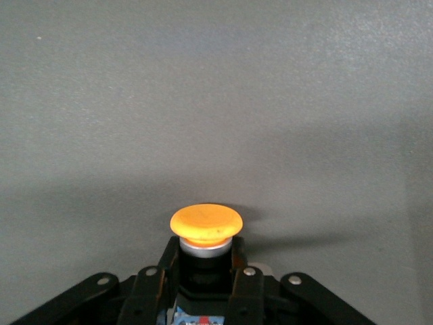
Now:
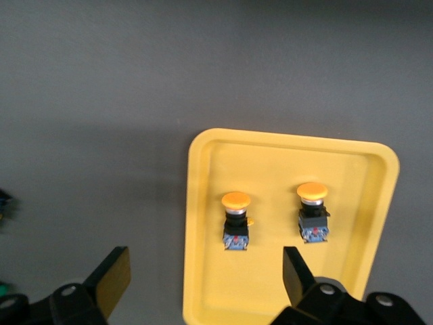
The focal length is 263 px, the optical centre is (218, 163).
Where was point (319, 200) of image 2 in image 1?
out of view
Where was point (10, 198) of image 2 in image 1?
out of view
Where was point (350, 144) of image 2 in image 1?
out of view
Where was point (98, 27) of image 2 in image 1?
out of view
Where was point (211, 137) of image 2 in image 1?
out of view
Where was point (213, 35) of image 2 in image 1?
out of view
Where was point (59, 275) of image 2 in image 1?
out of view
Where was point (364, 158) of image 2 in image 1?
out of view
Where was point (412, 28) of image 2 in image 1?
out of view
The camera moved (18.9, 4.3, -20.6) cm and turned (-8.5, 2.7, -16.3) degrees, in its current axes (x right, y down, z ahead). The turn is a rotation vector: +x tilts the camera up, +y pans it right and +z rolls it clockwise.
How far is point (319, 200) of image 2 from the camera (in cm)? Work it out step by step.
Same point in image 1: out of view, so can't triangulate
Estimated depth ~ 34.2 cm
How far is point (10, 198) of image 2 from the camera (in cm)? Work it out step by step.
Same point in image 1: out of view, so can't triangulate
Estimated depth ~ 41.2 cm
